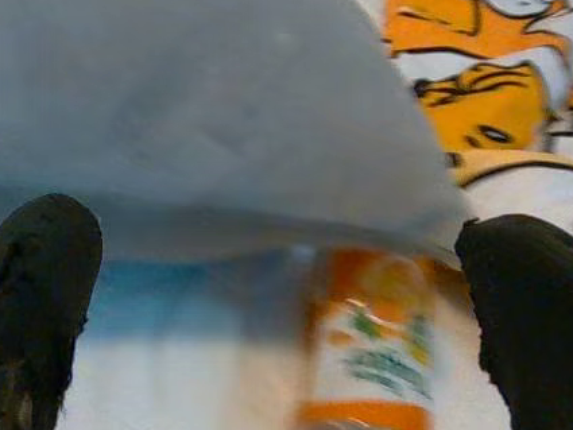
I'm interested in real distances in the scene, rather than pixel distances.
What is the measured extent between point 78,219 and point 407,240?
5.72 inches

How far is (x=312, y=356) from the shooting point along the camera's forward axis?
0.254m

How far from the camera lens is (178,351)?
0.265m

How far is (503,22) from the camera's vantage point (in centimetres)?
50.6

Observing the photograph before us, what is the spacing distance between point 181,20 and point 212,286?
0.478 ft

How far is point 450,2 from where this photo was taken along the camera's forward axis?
0.522 metres

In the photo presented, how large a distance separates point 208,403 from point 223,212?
0.355 ft

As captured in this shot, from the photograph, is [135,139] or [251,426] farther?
[251,426]

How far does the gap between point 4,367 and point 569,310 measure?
0.235ft

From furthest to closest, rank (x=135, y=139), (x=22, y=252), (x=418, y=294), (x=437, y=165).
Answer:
1. (x=418, y=294)
2. (x=437, y=165)
3. (x=135, y=139)
4. (x=22, y=252)

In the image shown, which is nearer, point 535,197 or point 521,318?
point 521,318

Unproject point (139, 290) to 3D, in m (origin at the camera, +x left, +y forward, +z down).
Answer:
(0.076, 0.281, 0.039)

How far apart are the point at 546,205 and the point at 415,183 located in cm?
9.9

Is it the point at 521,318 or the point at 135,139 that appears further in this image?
the point at 135,139

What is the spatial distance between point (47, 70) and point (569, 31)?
48.9 cm

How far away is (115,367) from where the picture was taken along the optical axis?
0.838ft

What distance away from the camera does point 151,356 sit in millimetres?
262

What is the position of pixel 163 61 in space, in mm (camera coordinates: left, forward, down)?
(42, 182, -53)

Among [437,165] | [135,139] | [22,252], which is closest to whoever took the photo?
[22,252]

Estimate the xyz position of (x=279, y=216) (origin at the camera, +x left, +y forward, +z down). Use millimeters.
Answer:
(3, 193, 0)

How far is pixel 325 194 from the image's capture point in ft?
0.640

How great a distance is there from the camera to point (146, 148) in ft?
0.579

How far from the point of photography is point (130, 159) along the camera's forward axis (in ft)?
0.578
